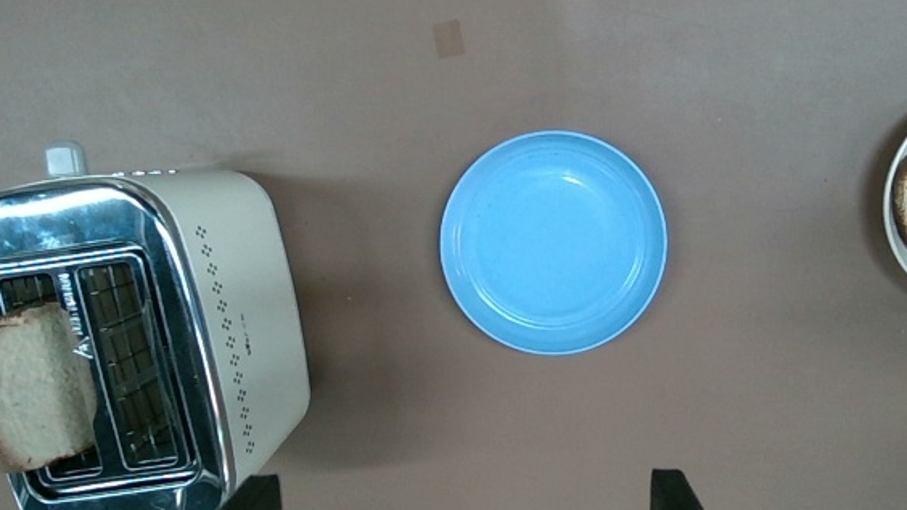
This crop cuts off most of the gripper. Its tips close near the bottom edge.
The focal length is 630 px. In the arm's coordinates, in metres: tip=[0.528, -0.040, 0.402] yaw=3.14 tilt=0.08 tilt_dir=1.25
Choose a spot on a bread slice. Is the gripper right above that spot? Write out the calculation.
Bread slice: pixel (42, 383)
Spot straight below the gripper: (510, 245)
Offset right in the image ≈ -0.294 m
Offset up in the image ≈ -0.053 m
Image right, in the arm's axes = (cos(yaw), sin(yaw)) = (cos(3.14), sin(3.14)) = (-1.000, 0.002)
Image up, in the arm's axes = (-sin(yaw), cos(yaw)) = (-0.002, -1.000)
Move = offset right × image right + offset up × image up = -0.294 × (-1.000, 0.002) + (-0.053) × (-0.002, -1.000) = (0.294, 0.052) m
New position = tip + move = (0.528, -0.040) + (0.294, 0.052) = (0.822, 0.012) m
Distance to move = √(0.294² + 0.052²) = 0.299 m
Lined up (within 0.02 m)? 0.299 ≥ 0.02, so no
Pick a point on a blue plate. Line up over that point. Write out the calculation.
Blue plate: pixel (554, 227)
Spot straight below the gripper: (510, 245)
Offset right in the image ≈ 0.039 m
Offset up in the image ≈ 0.015 m
Image right, in the arm's axes = (cos(yaw), sin(yaw)) = (cos(3.14), sin(3.14)) = (-1.000, 0.002)
Image up, in the arm's axes = (-sin(yaw), cos(yaw)) = (-0.002, -1.000)
Move = offset right × image right + offset up × image up = 0.039 × (-1.000, 0.002) + 0.015 × (-0.002, -1.000) = (-0.039, -0.015) m
New position = tip + move = (0.528, -0.040) + (-0.039, -0.015) = (0.489, -0.055) m
Distance to move = √((-0.039)² + (-0.015)²) = 0.042 m
Lined up to begin with (within 0.02 m)? 0.042 ≥ 0.02, so no
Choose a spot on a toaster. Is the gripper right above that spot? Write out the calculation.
Toaster: pixel (163, 263)
Spot straight below the gripper: (510, 245)
Offset right in the image ≈ -0.215 m
Offset up in the image ≈ 0.021 m, after correcting for the viewing angle (in raw pixels, the point is below the landing spot)
Image right, in the arm's axes = (cos(yaw), sin(yaw)) = (cos(3.14), sin(3.14)) = (-1.000, 0.002)
Image up, in the arm's axes = (-sin(yaw), cos(yaw)) = (-0.002, -1.000)
Move = offset right × image right + offset up × image up = -0.215 × (-1.000, 0.002) + 0.021 × (-0.002, -1.000) = (0.215, -0.021) m
New position = tip + move = (0.528, -0.040) + (0.215, -0.021) = (0.743, -0.061) m
Distance to move = √(0.215² + (-0.021)²) = 0.216 m
Lined up (within 0.02 m)? 0.216 ≥ 0.02, so no
